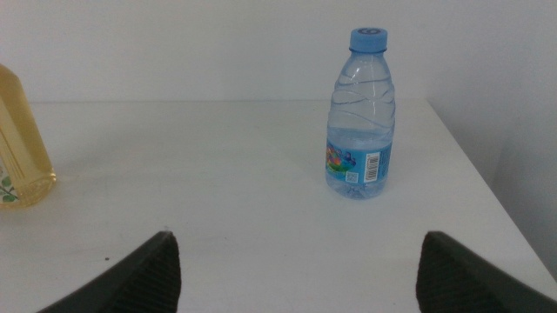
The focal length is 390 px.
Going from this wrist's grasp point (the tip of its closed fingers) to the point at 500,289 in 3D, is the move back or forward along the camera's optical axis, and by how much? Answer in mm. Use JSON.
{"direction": "back", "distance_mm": 37}

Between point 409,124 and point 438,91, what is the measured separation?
0.10 metres

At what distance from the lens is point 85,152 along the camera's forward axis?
0.50 m

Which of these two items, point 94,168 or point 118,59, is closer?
point 94,168

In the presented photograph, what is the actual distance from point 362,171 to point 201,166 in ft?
0.64

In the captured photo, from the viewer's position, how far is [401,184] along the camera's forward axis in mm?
428

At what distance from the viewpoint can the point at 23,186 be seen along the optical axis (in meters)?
0.40

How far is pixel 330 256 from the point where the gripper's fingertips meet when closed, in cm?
22.8

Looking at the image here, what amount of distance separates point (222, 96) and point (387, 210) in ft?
1.12

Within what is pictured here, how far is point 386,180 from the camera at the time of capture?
0.44 metres

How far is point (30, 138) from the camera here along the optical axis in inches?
15.88

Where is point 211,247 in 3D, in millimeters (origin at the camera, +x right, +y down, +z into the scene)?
(-55, 79, 349)

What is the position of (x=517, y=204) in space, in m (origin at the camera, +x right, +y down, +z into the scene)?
(0.375, 0.070, 0.606)

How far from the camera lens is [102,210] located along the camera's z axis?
1.305 feet

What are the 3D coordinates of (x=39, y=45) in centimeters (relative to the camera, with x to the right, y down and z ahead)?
(-35.0, -17.0, 59.2)

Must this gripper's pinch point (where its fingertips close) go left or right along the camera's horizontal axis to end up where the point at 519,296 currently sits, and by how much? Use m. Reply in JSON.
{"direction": "right", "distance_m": 0.042}

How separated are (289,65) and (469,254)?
20.67 inches

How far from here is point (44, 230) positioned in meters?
0.37

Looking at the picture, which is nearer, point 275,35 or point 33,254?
point 33,254

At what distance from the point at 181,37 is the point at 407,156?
14.15 inches

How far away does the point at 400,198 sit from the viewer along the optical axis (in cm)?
40.6

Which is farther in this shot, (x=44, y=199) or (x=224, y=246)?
(x=44, y=199)

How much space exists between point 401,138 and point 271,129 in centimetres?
17.5

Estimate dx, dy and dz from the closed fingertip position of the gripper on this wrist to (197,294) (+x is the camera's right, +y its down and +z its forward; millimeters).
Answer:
(-65, 73, 186)

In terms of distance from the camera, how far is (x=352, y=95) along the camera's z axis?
13.95 inches

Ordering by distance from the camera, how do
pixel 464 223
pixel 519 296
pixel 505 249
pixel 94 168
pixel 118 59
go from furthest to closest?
pixel 118 59
pixel 94 168
pixel 464 223
pixel 505 249
pixel 519 296

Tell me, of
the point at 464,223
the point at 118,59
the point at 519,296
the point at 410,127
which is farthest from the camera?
the point at 118,59
